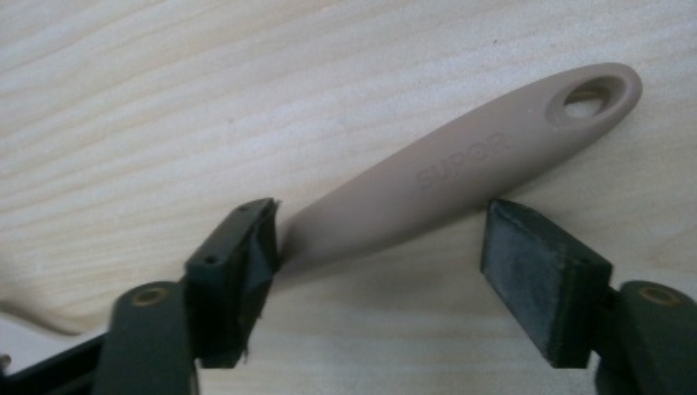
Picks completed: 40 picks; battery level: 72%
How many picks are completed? 40 picks have been completed.
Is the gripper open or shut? The gripper is open.
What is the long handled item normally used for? cooking or serving food
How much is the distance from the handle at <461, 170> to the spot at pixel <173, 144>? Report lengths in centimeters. 12.4
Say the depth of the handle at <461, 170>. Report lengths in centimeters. 11.0
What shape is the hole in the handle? oval
